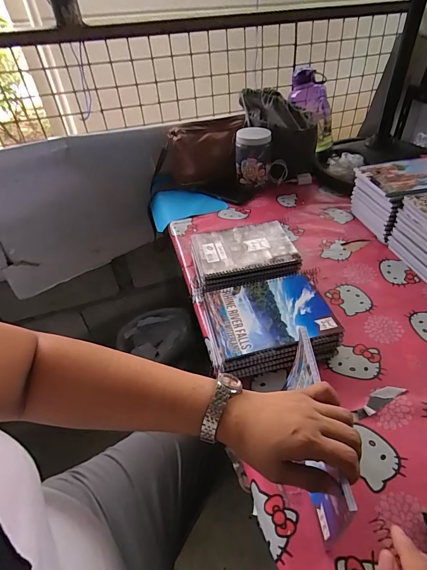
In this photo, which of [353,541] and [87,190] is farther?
[87,190]

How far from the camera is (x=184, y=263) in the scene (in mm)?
768

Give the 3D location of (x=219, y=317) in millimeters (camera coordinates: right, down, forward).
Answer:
(11, 54, 560)

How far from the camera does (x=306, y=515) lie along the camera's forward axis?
38.9 cm

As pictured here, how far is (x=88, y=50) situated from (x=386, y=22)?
971 millimetres

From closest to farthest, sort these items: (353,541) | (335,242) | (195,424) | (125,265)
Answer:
1. (195,424)
2. (353,541)
3. (335,242)
4. (125,265)

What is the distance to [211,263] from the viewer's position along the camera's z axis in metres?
0.653

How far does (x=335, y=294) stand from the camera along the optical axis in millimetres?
650

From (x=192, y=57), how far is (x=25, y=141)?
511 mm

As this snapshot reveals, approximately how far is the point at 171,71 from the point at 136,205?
38.8cm

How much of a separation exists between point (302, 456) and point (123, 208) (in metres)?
0.927

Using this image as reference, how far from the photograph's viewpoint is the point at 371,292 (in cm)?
64.4

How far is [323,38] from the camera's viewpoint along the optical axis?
102.7cm

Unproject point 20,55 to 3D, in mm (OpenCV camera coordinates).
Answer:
(-461, -551, 835)

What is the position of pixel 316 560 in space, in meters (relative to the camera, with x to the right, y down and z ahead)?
(0.113, 0.300, 0.358)

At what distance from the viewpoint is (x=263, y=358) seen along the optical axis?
509mm

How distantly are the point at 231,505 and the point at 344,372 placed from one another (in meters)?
0.776

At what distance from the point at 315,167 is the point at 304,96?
274mm

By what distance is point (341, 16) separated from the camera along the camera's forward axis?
1.000 m

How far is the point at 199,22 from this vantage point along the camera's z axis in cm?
88.9

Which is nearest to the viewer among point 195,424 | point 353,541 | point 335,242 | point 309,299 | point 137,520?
point 195,424

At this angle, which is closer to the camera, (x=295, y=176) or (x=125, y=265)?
(x=295, y=176)

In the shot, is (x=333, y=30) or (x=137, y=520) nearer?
(x=137, y=520)
